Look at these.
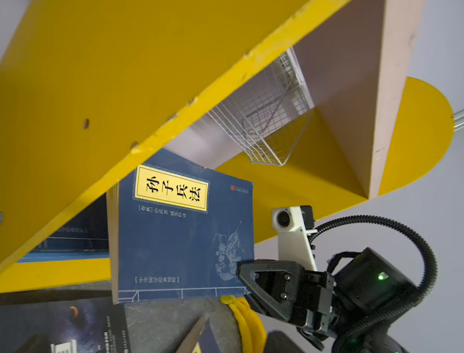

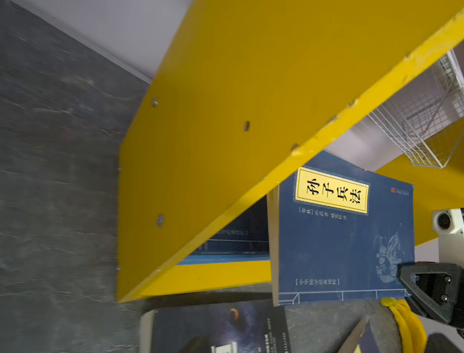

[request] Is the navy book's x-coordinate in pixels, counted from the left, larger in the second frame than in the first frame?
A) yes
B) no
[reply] A) yes
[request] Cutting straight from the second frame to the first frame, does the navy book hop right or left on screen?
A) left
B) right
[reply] A) left
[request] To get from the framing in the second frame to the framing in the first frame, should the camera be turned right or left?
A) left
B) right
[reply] B) right
